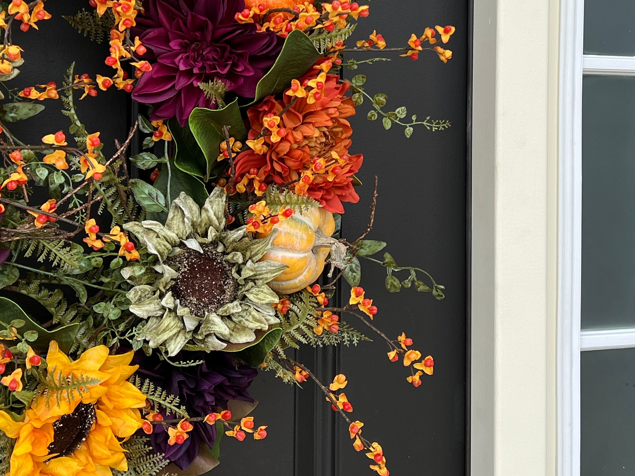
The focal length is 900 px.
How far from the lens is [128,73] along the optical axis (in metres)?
1.00

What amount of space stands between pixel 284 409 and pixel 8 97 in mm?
514

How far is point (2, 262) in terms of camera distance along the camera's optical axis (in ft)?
2.85

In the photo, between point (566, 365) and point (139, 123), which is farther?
point (566, 365)

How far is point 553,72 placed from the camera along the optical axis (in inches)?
46.4

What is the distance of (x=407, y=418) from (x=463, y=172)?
334 millimetres

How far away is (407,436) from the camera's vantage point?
123 cm

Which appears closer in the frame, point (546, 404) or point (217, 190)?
point (217, 190)

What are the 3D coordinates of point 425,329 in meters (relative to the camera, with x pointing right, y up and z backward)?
(0.14, -0.12, -1.22)

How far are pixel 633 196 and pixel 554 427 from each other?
1.11 ft

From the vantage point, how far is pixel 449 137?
3.93ft

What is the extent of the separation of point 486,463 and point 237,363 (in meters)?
0.40

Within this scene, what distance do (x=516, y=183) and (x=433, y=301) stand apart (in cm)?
20

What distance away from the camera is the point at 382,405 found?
1.22m

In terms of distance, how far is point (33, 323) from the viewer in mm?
891

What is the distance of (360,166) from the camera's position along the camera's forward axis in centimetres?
108

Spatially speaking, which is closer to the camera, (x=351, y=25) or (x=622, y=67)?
(x=351, y=25)

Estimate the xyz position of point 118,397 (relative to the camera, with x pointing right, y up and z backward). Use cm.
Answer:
(-19, -15, -88)

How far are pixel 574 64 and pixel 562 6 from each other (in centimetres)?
8

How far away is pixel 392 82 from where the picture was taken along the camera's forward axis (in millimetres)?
1160

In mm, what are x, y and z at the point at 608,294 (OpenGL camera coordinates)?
(413, -79, -1292)
